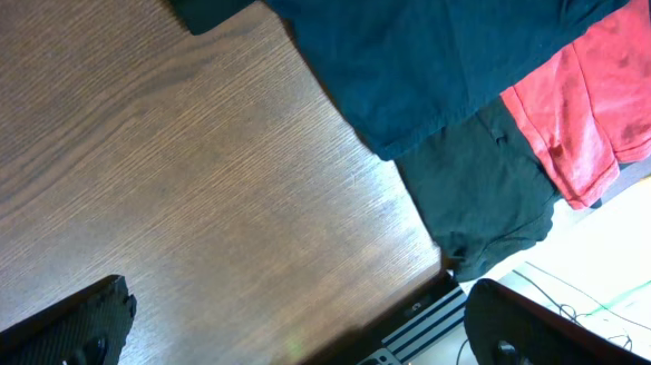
Question: how far till the fingertips are even with the navy garment located at (424, 36)
Answer: approx. 8.0 in

Question: To point the jaws dead-on at the navy garment located at (424, 36), how much should they move horizontally and vertically in the end effector's frame?
Answer: right: 3.5 in, up: 1.8 in

Question: How far ahead of your fingertips is the red cloth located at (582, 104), counting only the way the gripper faces?
Answer: approx. 9.4 in

Question: From the tips of the fingers, how far is it to the dark blackish garment located at (485, 196)?
Answer: approx. 12.0 in

Question: Relative to my gripper, is the red cloth on the left or the right?
Answer: right

